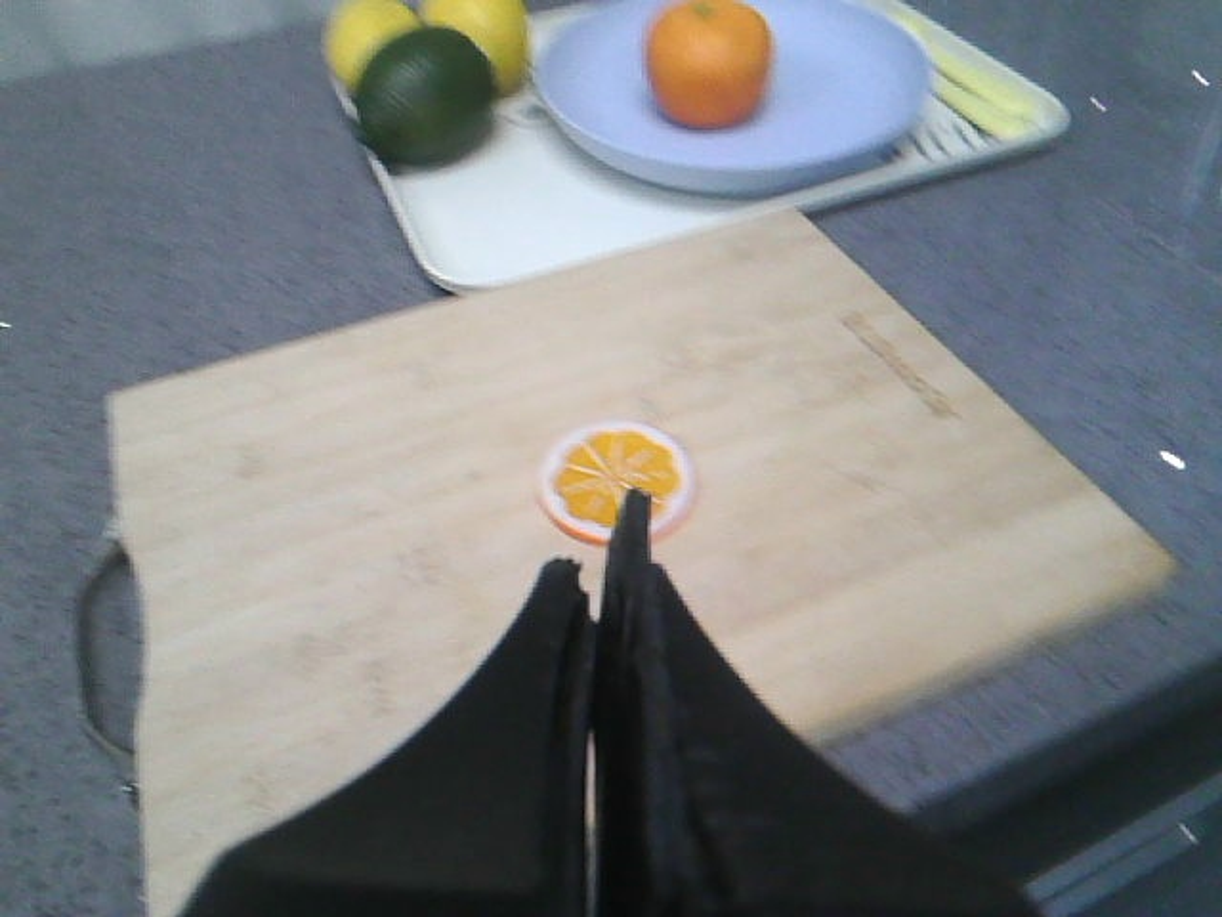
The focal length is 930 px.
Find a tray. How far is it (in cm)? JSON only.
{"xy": [524, 209], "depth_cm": 50.6}
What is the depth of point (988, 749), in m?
0.280
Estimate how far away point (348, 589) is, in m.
0.316
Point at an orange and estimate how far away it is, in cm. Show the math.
Location: (707, 46)
Opposite edges: (646, 63), (770, 63)
Apparent size = 770 - 646 = 124 px
Real size ≈ 6.8 cm
Depth = focal length * real size / apparent size = 930 * 6.8 / 124 = 51.0 cm
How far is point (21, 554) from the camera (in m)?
0.348
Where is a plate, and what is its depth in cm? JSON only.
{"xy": [850, 75], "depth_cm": 58.3}
